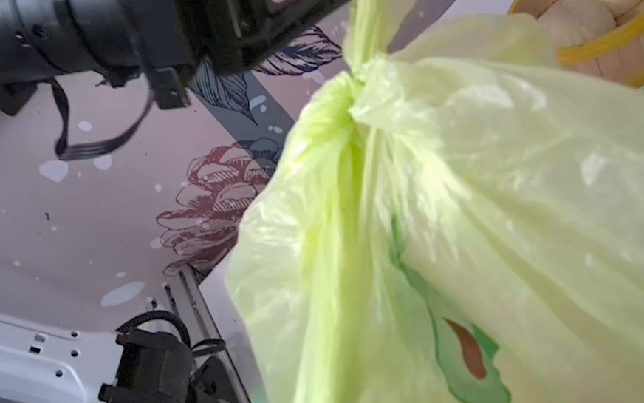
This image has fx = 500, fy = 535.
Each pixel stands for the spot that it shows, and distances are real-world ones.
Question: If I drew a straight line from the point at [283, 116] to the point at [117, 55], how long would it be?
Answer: approximately 22.6 in

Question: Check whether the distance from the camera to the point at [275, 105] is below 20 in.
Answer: no

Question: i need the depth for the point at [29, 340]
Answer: approximately 16.3 in

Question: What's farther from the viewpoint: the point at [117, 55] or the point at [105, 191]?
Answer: the point at [105, 191]

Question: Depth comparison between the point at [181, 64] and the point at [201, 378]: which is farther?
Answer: the point at [201, 378]

